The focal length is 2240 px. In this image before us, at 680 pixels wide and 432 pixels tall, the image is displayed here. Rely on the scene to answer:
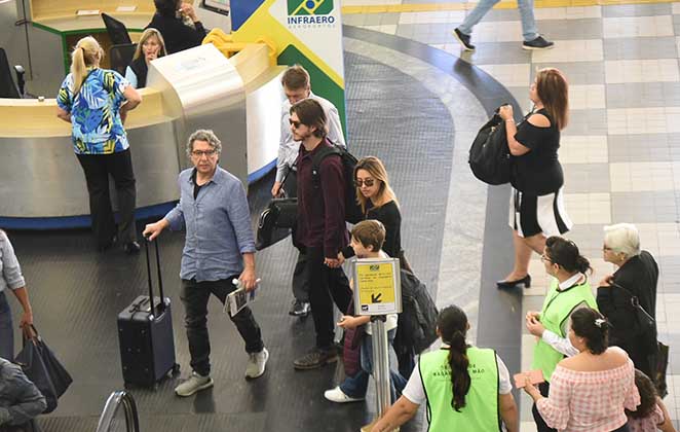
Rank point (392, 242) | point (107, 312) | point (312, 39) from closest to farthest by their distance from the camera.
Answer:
point (392, 242) → point (107, 312) → point (312, 39)

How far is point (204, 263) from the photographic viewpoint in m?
11.8

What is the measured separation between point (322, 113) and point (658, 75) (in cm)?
973

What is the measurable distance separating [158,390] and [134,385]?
0.17m

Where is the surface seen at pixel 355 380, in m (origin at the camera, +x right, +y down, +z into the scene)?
(0.08, 0.86, 11.79)

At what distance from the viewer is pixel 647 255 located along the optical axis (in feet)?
35.3

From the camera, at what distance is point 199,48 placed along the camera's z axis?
1684 cm

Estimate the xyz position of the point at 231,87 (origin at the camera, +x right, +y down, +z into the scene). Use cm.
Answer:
(-79, -94, 1641)

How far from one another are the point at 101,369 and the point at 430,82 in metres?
8.92

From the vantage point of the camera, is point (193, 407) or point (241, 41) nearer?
point (193, 407)

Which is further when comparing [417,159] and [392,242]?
[417,159]

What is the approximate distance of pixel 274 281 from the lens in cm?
1482

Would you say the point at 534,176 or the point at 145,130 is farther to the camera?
the point at 145,130

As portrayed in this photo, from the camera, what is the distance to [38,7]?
2335 centimetres

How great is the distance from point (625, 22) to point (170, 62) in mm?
8670

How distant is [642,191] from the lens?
16.8 metres

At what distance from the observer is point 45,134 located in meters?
15.8

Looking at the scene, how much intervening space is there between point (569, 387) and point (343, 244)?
11.0 ft

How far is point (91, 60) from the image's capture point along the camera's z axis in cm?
1485

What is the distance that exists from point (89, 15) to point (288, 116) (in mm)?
9526

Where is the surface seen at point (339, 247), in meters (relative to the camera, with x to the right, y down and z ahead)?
(0.00, 0.17, 12.10)

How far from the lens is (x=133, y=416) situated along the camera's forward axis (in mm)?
10399

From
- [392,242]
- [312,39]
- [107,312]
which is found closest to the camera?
[392,242]
